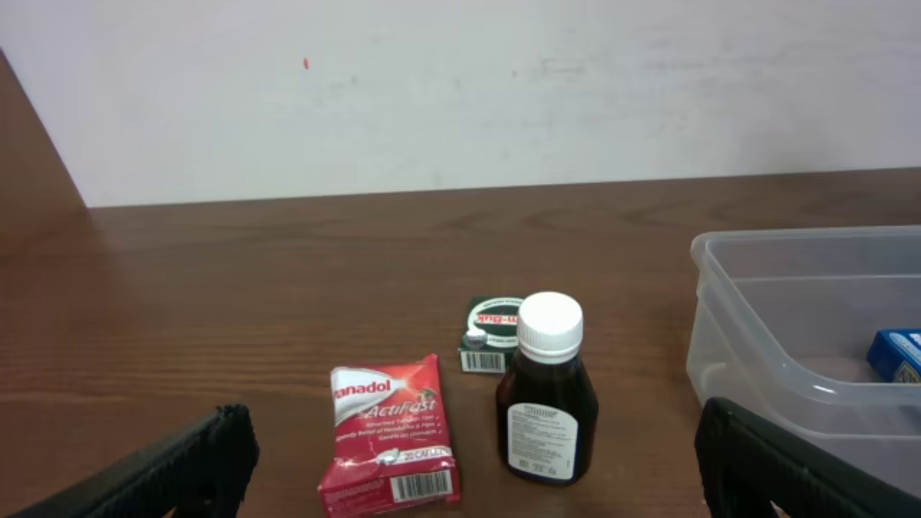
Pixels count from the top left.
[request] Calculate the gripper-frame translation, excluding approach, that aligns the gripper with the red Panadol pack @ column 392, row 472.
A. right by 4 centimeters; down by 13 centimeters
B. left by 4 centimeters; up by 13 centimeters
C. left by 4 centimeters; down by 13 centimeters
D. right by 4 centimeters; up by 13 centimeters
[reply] C.
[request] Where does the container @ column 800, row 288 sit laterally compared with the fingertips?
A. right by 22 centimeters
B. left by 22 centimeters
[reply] A.
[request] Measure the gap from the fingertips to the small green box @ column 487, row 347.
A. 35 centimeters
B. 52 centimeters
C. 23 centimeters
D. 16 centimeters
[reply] C.
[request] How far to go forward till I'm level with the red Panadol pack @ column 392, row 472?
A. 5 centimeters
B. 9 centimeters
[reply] B.
